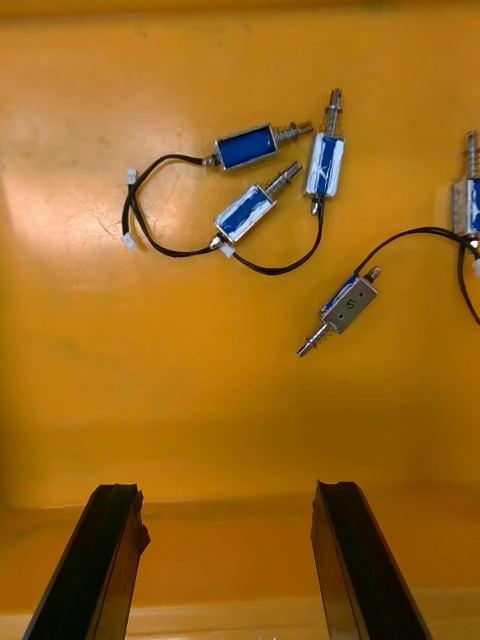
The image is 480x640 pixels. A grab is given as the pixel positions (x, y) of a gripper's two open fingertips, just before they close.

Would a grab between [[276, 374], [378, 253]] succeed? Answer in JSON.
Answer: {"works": true}

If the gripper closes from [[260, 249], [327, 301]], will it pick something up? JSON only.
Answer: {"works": false, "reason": "finger_hits_object"}

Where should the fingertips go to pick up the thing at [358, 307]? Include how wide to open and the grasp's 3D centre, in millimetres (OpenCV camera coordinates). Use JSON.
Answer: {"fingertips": [[303, 297], [354, 337]], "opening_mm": 37, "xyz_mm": [54, 4, 214]}

